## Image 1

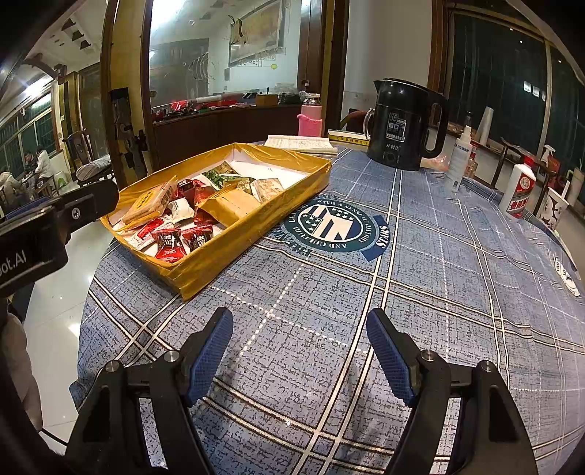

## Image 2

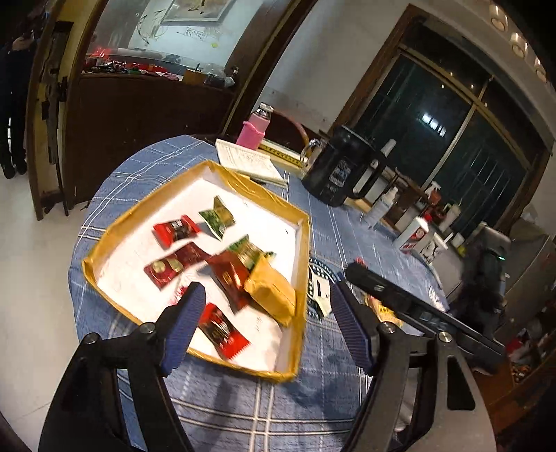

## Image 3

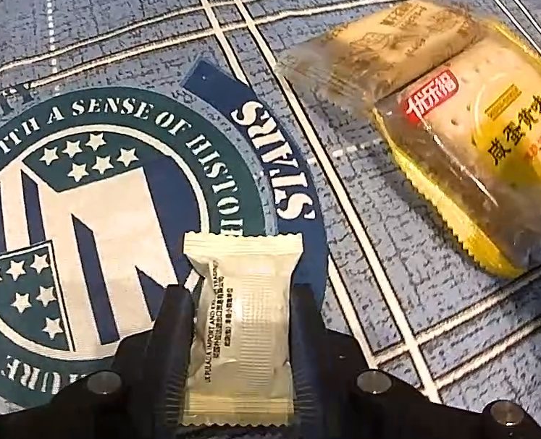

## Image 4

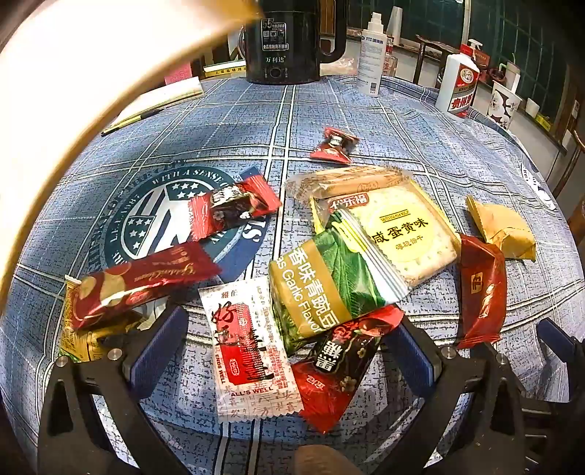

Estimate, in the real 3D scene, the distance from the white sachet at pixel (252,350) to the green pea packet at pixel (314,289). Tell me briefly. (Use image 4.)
~3.9cm

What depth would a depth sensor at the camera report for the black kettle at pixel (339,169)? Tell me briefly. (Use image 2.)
Roughly 58.1cm.

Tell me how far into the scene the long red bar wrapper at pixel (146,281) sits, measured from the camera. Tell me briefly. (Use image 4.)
8.8cm or so.

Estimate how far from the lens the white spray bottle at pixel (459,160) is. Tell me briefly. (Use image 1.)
40.0cm from the camera.

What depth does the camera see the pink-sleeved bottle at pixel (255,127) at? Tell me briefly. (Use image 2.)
About 65.9cm from the camera.

